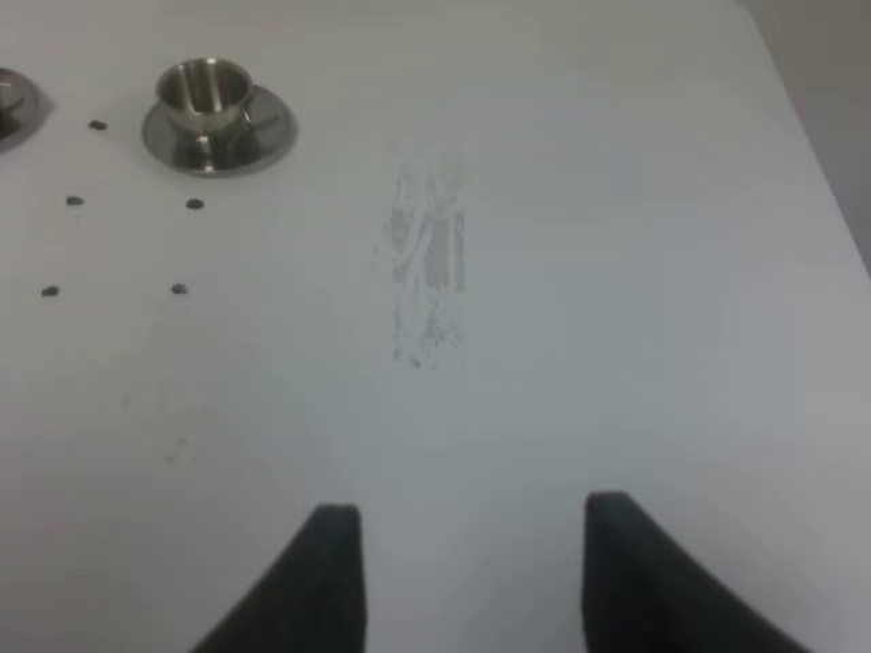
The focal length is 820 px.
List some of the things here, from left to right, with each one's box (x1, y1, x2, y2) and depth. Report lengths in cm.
metal saucer: [143, 87, 298, 178]; 54.3 cm
metal cup: [157, 58, 254, 151]; 53.7 cm

